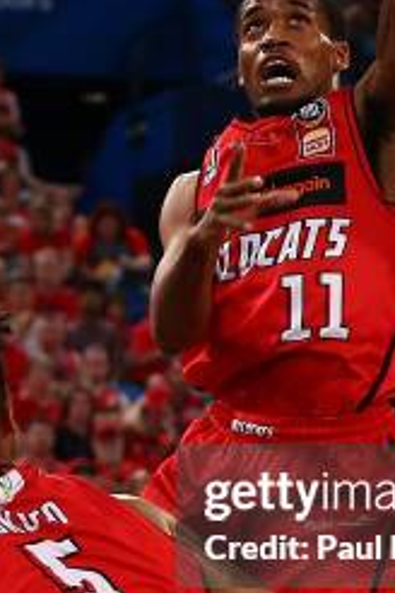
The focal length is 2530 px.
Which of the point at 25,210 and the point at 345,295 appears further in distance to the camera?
the point at 25,210

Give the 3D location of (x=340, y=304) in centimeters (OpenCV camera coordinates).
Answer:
(29, 2, 507)

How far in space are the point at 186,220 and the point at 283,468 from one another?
572mm

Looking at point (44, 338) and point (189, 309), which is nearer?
point (189, 309)

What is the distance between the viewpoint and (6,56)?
52.4 ft

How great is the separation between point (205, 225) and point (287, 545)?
0.79m

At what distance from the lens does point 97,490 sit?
157 inches

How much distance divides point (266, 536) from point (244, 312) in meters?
0.46

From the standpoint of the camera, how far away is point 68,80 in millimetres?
16621

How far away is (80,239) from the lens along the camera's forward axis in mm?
13059

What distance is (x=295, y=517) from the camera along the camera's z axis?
513 centimetres

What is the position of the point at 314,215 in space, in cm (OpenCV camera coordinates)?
(24, -16, 515)

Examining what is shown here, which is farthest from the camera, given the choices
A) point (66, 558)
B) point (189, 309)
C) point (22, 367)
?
point (22, 367)

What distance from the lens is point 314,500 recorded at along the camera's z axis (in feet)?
16.7

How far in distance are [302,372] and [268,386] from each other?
0.09 m

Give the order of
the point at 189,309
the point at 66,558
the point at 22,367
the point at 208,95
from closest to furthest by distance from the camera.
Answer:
the point at 66,558 < the point at 189,309 < the point at 22,367 < the point at 208,95

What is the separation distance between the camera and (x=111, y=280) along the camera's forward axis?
42.1 feet

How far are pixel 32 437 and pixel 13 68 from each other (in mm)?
5857

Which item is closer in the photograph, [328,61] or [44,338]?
[328,61]

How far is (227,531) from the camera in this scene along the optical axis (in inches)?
204

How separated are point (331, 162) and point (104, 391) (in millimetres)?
6107

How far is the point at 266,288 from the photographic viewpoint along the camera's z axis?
200 inches

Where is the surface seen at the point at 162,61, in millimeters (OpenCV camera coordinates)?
(-225, -1515, 16316)
